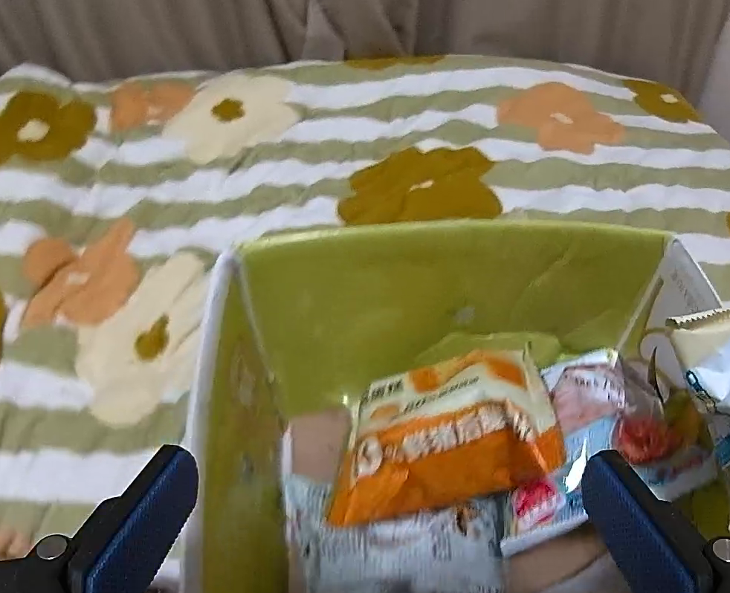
Prompt: Estimate the distance from the camera to pixel (662,94). Tell me briefly.
Response: Depth: 1050mm.

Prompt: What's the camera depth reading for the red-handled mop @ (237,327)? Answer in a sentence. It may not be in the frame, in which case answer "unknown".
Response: unknown

Prompt: Which one is more distant from the lens: the green box @ (450,284) or pixel (702,203)? Answer in a sentence. It may not be in the frame, in which case answer "unknown".
Response: The farther one is pixel (702,203).

Prompt: What is the distance between the camera and pixel (108,303)? Answer in a sentence.
Response: I'd say 625mm.

Prompt: Point to the quilt. It may not be in the frame, in which case answer "unknown".
Response: (242,164)

